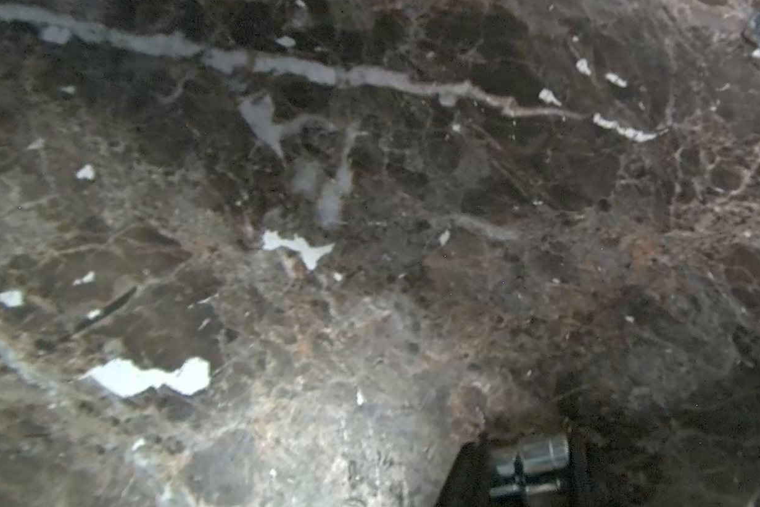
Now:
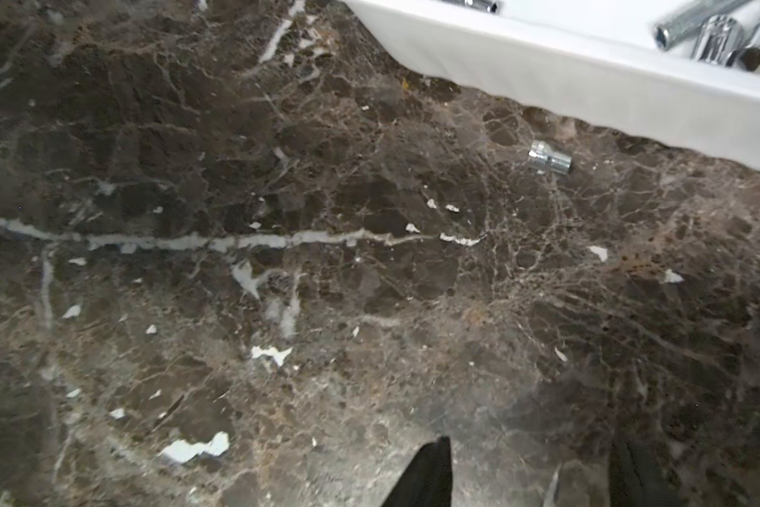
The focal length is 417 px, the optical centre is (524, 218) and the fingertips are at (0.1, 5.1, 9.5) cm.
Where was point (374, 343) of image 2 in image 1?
[474, 261]
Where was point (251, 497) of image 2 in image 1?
[244, 470]
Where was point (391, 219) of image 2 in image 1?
[516, 77]
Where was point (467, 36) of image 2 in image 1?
out of view
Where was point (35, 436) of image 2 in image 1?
out of view
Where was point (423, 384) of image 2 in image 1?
[549, 337]
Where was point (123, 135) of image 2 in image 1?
out of view
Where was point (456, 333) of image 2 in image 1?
[609, 268]
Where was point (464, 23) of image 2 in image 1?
out of view
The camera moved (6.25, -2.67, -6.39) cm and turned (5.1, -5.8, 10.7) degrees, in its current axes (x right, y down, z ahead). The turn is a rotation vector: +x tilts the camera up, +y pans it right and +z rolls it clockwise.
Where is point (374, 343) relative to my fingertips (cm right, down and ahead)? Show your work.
Same point in image 1: (474, 261)
Lens distortion: small
Without the rotation = (474, 261) rotated by (-5.1, 5.8, -10.7) degrees = (528, 303)
Disparity in x = 528 - 374 = 154 px
Pixels from centre = 528 - 524 = 4 px
Depth = (focal length * move right - pixels from centre * move ahead) / disparity = (417 * 6.25 - 4 * (-6.39)) / 154 = (2606.25 - (-25.56)) / 154 = 2631.81 / 154 = 17.1 cm
Right of the camera: about -6.2 cm
Down from the camera: about 4.8 cm
From the fingertips = (right, down, depth) - fingertips = (-6.2, 4.8, 17.1) - (0.1, 5.1, 9.5) = (-6.3, -0.3, 7.6) cm
Is that point where the fingertips would close? no
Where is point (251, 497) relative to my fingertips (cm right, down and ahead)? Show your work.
Same point in image 1: (244, 470)
Lens distortion: small
Without the rotation = (244, 470) rotated by (-5.1, 5.8, -10.7) degrees = (340, 553)
Disparity in x = 340 - 251 = 89 px
Pixels from centre = 340 - 524 = -184 px
Depth = (focal length * move right - pixels from centre * move ahead) / disparity = (417 * 6.25 - (-184) * (-6.39)) / 89 = (2606.25 - 1175.76) / 89 = 1430.49 / 89 = 16.1 cm
Right of the camera: about -10.6 cm
Down from the camera: about 10.1 cm
From the fingertips = (right, down, depth) - fingertips = (-10.6, 10.1, 16.1) - (0.1, 5.1, 9.5) = (-10.7, 5.0, 6.6) cm
Is that point where the fingertips would close? no
